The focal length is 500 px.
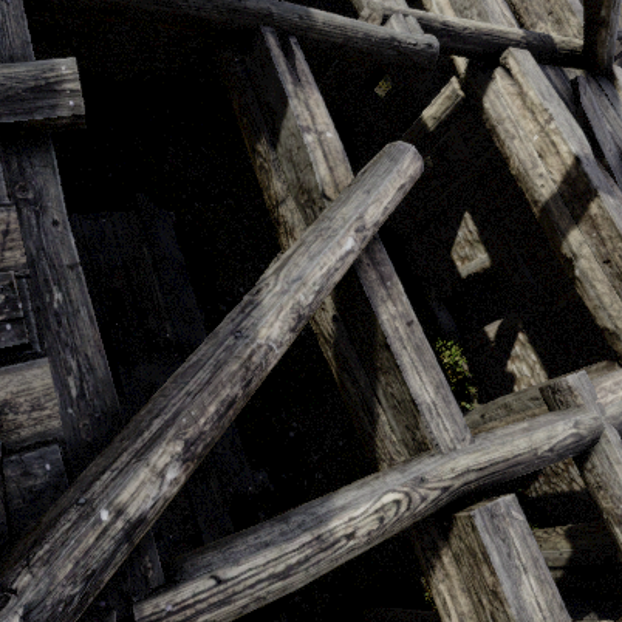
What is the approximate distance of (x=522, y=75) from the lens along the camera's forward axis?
707 centimetres

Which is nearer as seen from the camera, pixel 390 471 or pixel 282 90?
pixel 390 471

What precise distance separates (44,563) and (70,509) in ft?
0.75

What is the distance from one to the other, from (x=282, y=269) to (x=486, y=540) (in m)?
2.35

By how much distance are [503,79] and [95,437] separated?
721 cm

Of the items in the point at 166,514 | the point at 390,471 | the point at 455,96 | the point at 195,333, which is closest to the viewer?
the point at 390,471

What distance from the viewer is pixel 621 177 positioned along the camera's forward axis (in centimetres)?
715

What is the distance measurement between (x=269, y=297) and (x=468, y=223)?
9.28m

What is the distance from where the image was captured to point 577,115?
716 cm

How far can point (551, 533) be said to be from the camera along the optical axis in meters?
7.59

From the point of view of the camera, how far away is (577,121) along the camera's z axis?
7.37m

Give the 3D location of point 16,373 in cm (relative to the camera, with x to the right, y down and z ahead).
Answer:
(-161, 35, 255)

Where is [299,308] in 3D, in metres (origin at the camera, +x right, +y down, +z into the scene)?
(-0.09, 0.00, 3.15)

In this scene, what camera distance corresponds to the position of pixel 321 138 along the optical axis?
4.58 m

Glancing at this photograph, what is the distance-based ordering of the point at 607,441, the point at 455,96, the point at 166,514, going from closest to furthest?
the point at 607,441 → the point at 166,514 → the point at 455,96

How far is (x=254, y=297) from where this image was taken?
10.2 ft

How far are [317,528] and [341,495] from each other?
0.33m

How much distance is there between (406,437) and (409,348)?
2.26 ft

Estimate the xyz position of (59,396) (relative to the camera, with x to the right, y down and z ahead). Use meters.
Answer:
(-1.39, 0.48, 2.59)

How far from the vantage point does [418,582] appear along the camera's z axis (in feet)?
29.5

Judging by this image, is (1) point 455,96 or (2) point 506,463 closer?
(2) point 506,463

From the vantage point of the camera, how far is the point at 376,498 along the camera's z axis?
315 cm

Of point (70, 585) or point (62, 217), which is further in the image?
point (62, 217)
